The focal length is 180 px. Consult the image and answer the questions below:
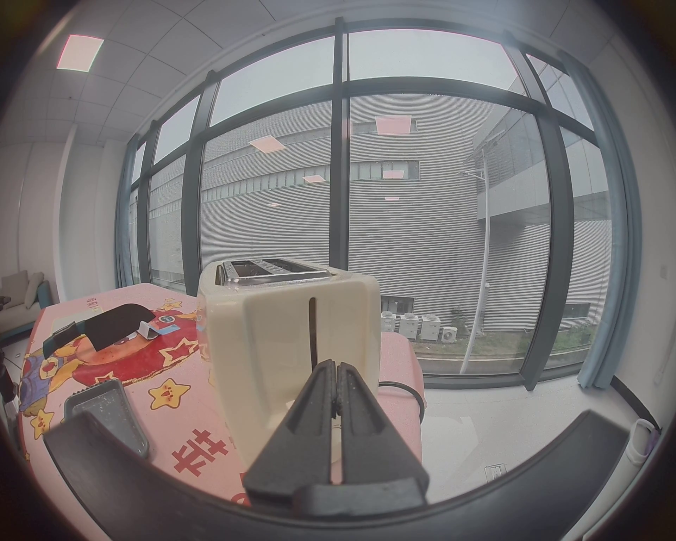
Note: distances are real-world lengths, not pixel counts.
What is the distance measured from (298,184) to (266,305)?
1.256 meters

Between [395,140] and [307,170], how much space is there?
59.3cm

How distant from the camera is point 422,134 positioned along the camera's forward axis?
86.2 centimetres

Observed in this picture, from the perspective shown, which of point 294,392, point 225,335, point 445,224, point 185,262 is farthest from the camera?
point 185,262

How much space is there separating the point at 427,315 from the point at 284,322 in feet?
3.645

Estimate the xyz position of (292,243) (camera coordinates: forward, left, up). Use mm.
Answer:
(1238, 309, 182)

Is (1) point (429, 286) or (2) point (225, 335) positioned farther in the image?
(1) point (429, 286)

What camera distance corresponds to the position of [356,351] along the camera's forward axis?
0.396 feet

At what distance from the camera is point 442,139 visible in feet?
2.718

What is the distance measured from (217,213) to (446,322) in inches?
76.99

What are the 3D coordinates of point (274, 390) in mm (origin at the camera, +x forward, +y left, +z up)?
(87, 34, -66)

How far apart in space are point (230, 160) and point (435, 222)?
1.667 m

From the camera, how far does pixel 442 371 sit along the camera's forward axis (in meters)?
1.025

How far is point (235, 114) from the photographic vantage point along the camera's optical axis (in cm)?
116.0

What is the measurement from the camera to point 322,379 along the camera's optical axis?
0.074 m

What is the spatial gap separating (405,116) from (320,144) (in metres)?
0.570

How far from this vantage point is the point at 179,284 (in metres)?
1.698

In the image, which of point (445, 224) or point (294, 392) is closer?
point (294, 392)

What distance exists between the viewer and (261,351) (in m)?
0.081

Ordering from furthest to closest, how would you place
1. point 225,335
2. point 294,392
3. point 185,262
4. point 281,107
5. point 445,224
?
point 185,262, point 281,107, point 445,224, point 294,392, point 225,335

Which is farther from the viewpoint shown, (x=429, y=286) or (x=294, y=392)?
(x=429, y=286)

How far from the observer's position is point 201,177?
1.427 m

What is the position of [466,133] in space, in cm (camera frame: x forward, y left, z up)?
(76.8, -75.2, 79.6)
